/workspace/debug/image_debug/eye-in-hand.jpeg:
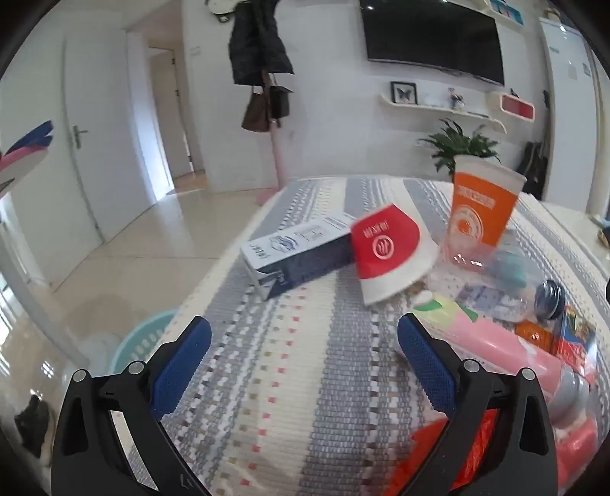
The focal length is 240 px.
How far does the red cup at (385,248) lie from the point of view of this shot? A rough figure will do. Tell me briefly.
Roughly 0.19 m.
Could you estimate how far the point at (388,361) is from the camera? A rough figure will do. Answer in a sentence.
It's about 0.15 m away.
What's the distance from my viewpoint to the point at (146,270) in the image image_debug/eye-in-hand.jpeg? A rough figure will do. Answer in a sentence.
I'd say 1.06 m.
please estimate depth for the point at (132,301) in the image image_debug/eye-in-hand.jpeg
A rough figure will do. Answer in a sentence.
The point at (132,301) in the image image_debug/eye-in-hand.jpeg sits about 0.85 m away.
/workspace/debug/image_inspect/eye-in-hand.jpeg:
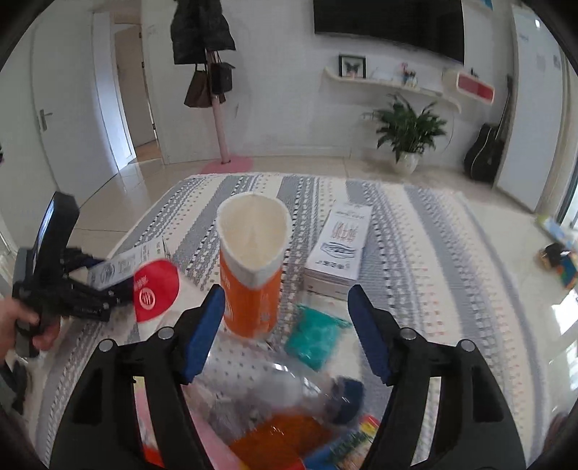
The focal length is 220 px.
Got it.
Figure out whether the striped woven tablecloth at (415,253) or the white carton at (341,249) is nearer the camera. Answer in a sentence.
That's the white carton.
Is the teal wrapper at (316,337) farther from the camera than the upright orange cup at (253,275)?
yes
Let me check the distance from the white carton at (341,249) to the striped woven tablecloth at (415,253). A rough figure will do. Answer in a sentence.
They're about 0.12 m apart.
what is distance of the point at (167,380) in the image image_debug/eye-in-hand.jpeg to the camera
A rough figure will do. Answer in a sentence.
It's about 0.06 m away.
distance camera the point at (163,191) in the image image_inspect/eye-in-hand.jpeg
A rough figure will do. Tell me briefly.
Estimated at 1.32 m.
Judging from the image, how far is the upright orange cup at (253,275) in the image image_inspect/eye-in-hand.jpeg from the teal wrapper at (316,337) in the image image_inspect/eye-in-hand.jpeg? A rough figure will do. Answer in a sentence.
It comes to 0.10 m.
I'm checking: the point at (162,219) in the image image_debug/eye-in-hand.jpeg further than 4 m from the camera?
no
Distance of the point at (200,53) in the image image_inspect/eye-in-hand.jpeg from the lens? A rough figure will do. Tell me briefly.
Maybe 0.86 m.
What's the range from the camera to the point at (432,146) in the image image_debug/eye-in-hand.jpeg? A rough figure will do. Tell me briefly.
Estimated at 1.37 m.
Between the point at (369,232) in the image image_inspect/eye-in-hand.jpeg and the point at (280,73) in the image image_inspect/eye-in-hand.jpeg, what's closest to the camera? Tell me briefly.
Going with the point at (369,232) in the image image_inspect/eye-in-hand.jpeg.
